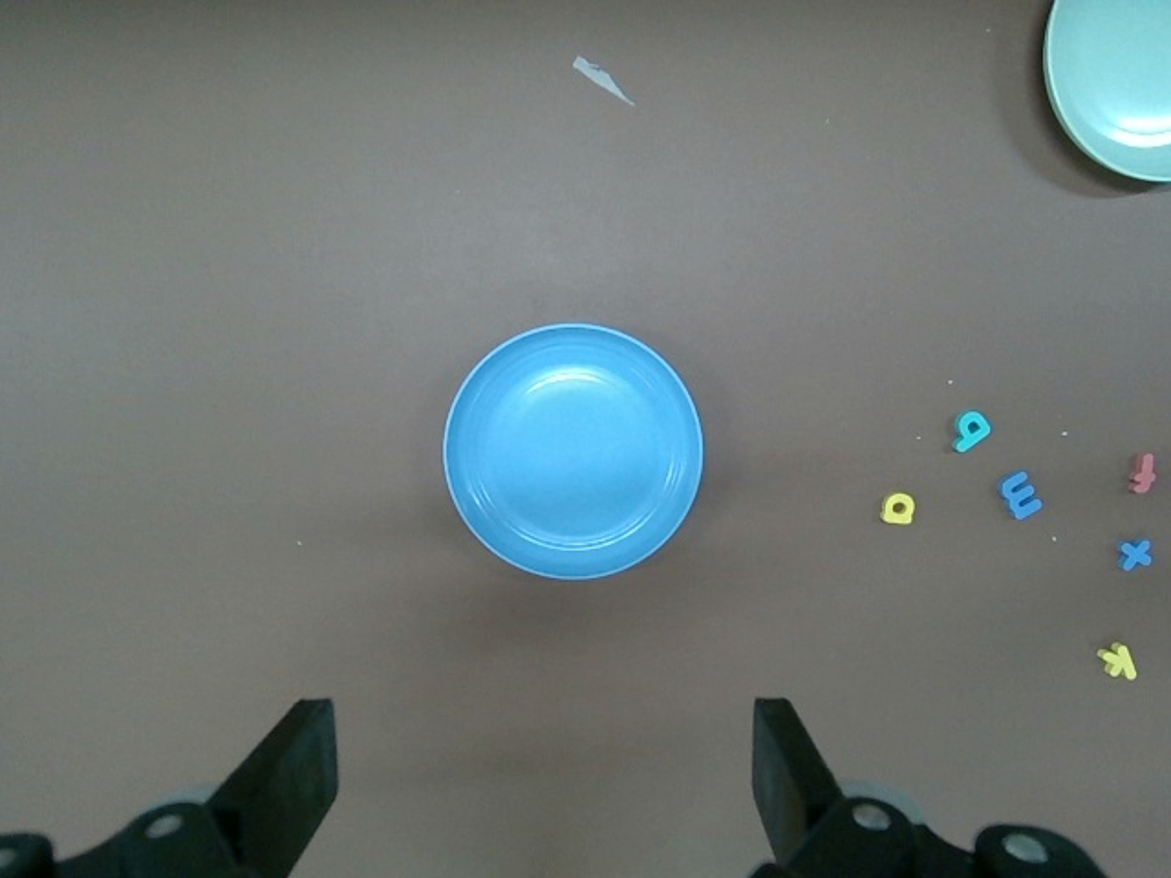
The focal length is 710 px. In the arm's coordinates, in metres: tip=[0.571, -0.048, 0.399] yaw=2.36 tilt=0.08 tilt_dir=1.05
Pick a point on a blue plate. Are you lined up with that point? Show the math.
Blue plate: pixel (573, 450)
Spot straight below the gripper: (567, 443)
Gap right in the picture ≈ 0.004 m
Gap up in the picture ≈ -0.006 m
Picture right, in the arm's axes = (cos(yaw), sin(yaw)) = (cos(2.36), sin(2.36)) = (-0.710, 0.704)
Picture up, in the arm's axes = (-sin(yaw), cos(yaw)) = (-0.704, -0.710)
Move = gap right × picture right + gap up × picture up = 0.004 × (-0.710, 0.704) + (-0.006) × (-0.704, -0.710) = (0.001, 0.007) m
Target = tip + move = (0.571, -0.048) + (0.001, 0.007) = (0.572, -0.041) m
Length of the move = √(0.001² + 0.007²) = 0.007 m
Lined up (within 0.02 m)? 0.007 < 0.02, so yes
